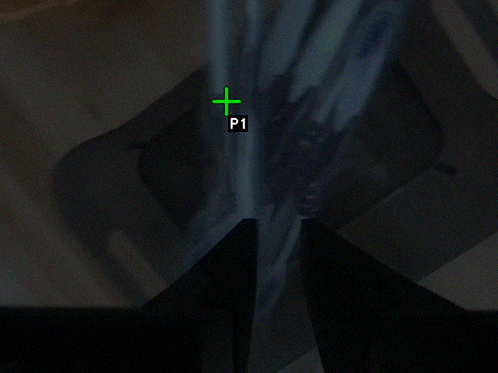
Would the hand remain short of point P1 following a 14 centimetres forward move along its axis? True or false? false
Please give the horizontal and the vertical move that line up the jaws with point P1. left by 1.9 centimetres, then up by 2.7 centimetres
